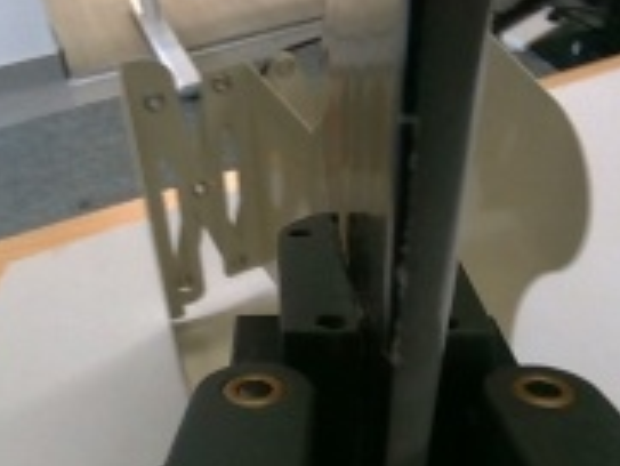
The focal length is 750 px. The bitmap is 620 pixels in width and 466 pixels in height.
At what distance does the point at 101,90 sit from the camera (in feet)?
6.146

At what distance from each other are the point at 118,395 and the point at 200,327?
6.2 centimetres

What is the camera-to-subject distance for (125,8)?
2174 millimetres

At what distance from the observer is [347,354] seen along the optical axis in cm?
8.4

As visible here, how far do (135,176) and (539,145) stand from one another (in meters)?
1.378

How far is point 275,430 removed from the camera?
0.070 m

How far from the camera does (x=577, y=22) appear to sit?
6.662 ft

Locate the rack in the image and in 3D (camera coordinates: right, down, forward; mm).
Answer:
(224,169), at (-44, -32, 384)

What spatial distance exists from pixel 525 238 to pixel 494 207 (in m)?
0.029

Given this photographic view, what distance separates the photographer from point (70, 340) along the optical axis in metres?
0.437

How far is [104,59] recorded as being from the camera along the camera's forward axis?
77.34 inches

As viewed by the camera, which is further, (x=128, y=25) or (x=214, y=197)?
(x=128, y=25)

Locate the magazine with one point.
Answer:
(423, 135)

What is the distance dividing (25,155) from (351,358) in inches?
67.90

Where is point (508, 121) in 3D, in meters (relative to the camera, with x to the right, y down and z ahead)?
(0.089, -0.050, 0.339)

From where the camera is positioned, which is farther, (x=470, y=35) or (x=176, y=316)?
(x=176, y=316)

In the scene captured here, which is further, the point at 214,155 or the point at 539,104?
the point at 214,155

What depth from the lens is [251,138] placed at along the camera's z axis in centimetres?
36.5

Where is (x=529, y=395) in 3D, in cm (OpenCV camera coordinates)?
(2.3, 1.7, 7.6)
